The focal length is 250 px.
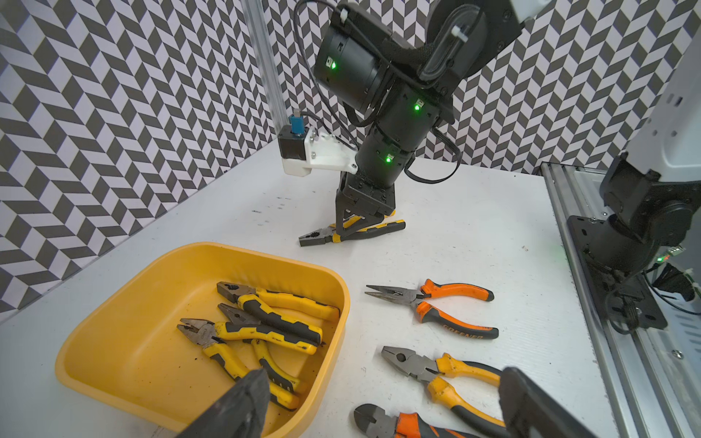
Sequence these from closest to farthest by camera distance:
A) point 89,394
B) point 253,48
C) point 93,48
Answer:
point 89,394, point 93,48, point 253,48

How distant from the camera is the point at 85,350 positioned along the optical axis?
240 mm

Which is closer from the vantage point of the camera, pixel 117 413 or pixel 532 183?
pixel 117 413

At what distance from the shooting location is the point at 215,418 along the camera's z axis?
67mm

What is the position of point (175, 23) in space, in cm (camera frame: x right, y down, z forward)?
(-34.1, -34.5, 43.6)

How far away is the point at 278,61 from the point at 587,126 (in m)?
0.722

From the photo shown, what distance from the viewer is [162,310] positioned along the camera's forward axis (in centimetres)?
30.7

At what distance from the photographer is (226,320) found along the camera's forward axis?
0.314 meters

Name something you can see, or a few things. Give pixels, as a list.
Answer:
- combination pliers (352, 233)

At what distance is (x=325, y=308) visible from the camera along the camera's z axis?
30.6 cm

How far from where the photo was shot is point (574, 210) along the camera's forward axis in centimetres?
44.9

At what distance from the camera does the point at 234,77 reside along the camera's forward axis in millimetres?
565

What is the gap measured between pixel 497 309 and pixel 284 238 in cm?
33.9

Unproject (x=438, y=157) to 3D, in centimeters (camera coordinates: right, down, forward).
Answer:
(19.5, -18.5, 66.5)

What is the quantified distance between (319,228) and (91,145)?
14.18 inches

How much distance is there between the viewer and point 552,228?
16.94 inches

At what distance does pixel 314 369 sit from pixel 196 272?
0.206 m

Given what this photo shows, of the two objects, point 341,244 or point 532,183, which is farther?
point 532,183
